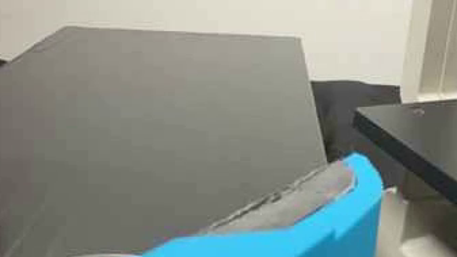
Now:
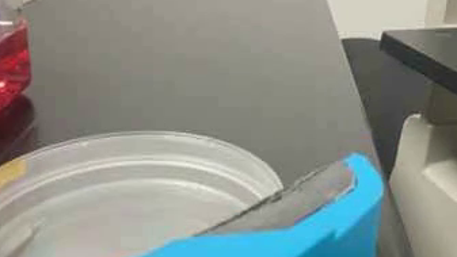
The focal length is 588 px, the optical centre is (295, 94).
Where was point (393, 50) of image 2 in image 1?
[366, 129]
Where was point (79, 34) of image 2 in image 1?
[48, 109]
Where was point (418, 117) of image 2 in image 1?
[394, 191]
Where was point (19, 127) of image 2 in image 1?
out of view
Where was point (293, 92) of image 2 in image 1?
[264, 178]
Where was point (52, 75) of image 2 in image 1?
[15, 162]
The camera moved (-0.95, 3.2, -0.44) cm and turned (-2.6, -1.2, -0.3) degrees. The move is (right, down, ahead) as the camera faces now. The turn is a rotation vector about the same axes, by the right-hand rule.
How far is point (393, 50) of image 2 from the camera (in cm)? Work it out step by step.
Same point in image 1: (366, 129)
Lens distortion: small
Without the rotation = (366, 129) rotated by (2.6, 1.2, 0.3) degrees = (378, 103)
Parallax in y = 103 − 50 = 53 px
Pixels from centre = 103 − 94 = 9 px
Depth = (focal length × move down − pixels from centre × move ahead) ÷ parallax = (588 × 3.2 − 9 × (-0.44)) ÷ 53 = (1881.6 − (-3.96)) ÷ 53 = 1885.56 ÷ 53 = 35.6 cm
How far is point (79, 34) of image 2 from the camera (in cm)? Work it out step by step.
Same point in image 1: (48, 109)
Lens distortion: small
Without the rotation = (48, 109) rotated by (2.6, 1.2, 0.3) degrees = (62, 81)
Parallax in y = 81 − 34 = 47 px
Pixels from centre = 81 − 94 = -13 px
Depth = (focal length × move down − pixels from centre × move ahead) ÷ parallax = (588 × 3.2 − (-13) × (-0.44)) ÷ 47 = (1881.6 − 5.72) ÷ 47 = 1875.88 ÷ 47 = 39.9 cm
